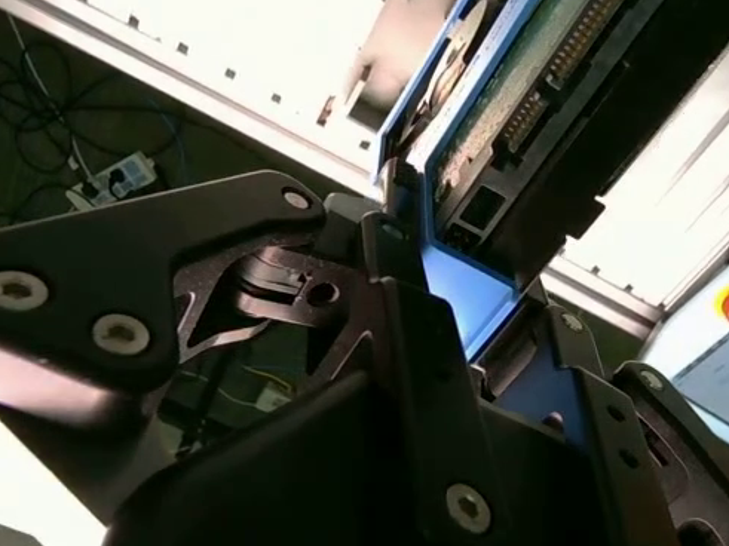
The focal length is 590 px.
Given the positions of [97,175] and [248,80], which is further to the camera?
[97,175]

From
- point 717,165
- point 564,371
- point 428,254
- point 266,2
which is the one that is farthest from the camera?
point 717,165

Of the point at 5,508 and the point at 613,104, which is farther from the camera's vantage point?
the point at 613,104

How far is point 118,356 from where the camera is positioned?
68 millimetres

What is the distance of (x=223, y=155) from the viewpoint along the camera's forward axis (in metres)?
1.372

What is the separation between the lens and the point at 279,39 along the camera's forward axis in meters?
0.444

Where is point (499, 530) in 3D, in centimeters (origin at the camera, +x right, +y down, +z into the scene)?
(1.5, 2.9, 6.6)

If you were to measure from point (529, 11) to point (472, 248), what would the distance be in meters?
0.057

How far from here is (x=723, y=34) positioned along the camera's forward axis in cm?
10.4

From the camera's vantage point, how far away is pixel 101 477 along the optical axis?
66 mm

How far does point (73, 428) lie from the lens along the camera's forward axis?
69mm

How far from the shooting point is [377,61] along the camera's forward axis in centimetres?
43.9

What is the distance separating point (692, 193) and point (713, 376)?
182mm

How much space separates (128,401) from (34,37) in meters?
1.469

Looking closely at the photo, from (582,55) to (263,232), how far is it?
2.80 inches

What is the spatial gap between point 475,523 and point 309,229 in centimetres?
6.1

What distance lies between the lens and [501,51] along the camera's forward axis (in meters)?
0.139

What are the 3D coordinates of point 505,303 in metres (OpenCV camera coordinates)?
(0.033, 0.007, 0.134)

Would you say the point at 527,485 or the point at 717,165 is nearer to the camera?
the point at 527,485

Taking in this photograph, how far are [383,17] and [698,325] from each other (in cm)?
37.7

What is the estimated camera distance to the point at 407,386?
0.259ft

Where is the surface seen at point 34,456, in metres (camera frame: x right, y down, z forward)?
(-0.035, 0.020, 0.065)

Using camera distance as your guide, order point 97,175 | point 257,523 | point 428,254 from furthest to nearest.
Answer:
1. point 97,175
2. point 428,254
3. point 257,523
